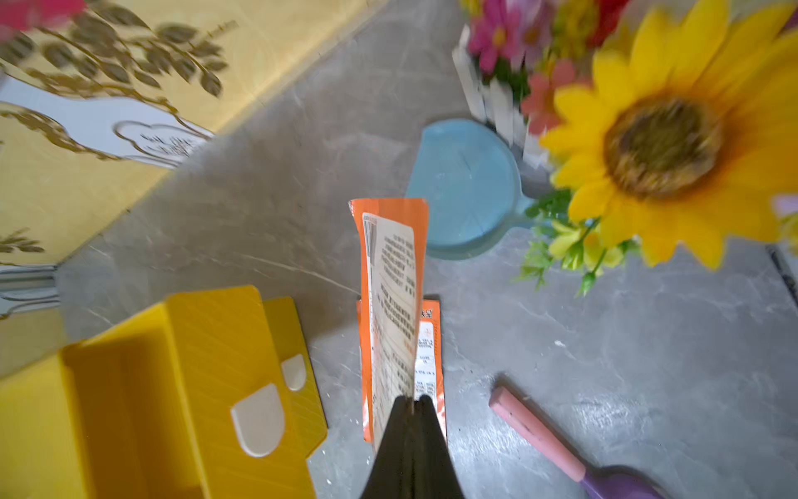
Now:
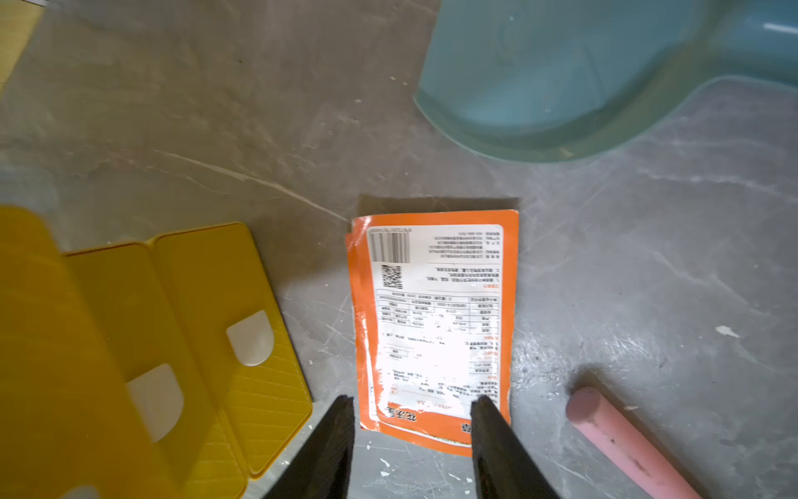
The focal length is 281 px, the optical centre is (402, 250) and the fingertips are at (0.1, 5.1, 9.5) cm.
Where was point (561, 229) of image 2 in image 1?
[473, 292]
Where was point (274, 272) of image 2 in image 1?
[307, 330]
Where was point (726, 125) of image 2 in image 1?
[534, 242]
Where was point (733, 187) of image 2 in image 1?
[544, 270]
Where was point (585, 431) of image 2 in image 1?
[497, 411]
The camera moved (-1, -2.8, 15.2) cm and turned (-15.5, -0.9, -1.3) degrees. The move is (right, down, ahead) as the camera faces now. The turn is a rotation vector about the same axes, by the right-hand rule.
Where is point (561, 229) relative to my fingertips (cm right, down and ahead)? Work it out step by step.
In image 1: (473, 292)
Lens distortion: small
Corrected for the turn = (473, 292) rotated by (15.5, 0.9, 1.3) degrees = (477, 217)
Parallax in x = 477 - 561 = -84 px
Pixels from centre = 477 - 402 = 75 px
Depth = (focal length * move right - pixels from centre * move ahead) / parallax = (281 * (-1) - 75 * 15.2) / (-84) = (-281 - 1140) / (-84) = -1421 / (-84) = 16.9 cm
Right of the camera = (x - centre x) * depth / focal length = (561 - 402) * 16.9 / 281 = 9.6 cm
Down from the camera = (y - centre y) * depth / focal length = (229 - 250) * 16.9 / 281 = -1.3 cm
From the fingertips = (right, down, depth) - fingertips = (9.6, -1.3, 16.9) - (0.1, 5.1, 9.5) = (9.5, -6.4, 7.4) cm
Between the fingers? no
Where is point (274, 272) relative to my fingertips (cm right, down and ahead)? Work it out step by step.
In image 1: (307, 330)
Lens distortion: small
Corrected for the turn = (307, 330) rotated by (15.5, 0.9, 1.3) degrees = (314, 250)
Parallax in x = 314 - 274 = 40 px
Pixels from centre = 314 - 402 = -88 px
Depth = (focal length * move right - pixels from centre * move ahead) / parallax = (281 * (-1) - (-88) * 15.2) / 40 = (-281 - (-1337.6)) / 40 = 1056.6 / 40 = 26.4 cm
Right of the camera = (x - centre x) * depth / focal length = (274 - 402) * 26.4 / 281 = -12.0 cm
Down from the camera = (y - centre y) * depth / focal length = (272 - 250) * 26.4 / 281 = 2.1 cm
From the fingertips = (right, down, depth) - fingertips = (-12.0, 2.1, 26.4) - (0.1, 5.1, 9.5) = (-12.1, -3.0, 16.9) cm
Between the fingers? no
